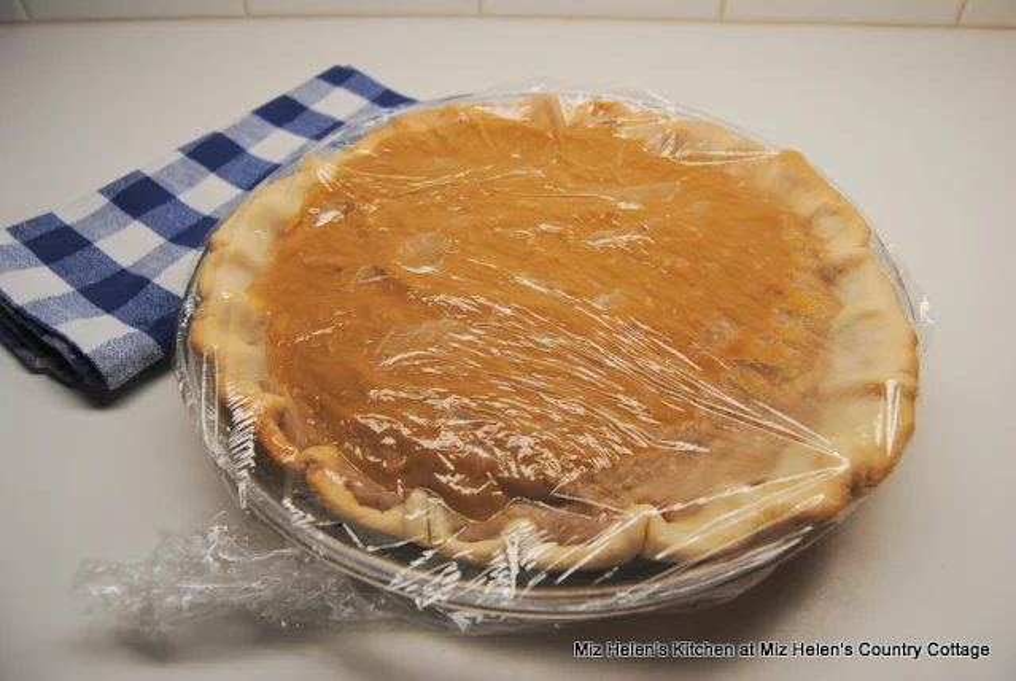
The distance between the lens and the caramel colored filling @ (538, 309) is 408 millimetres.
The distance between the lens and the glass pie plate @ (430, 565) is 344 millimetres.
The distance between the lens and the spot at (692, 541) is 341 millimetres.
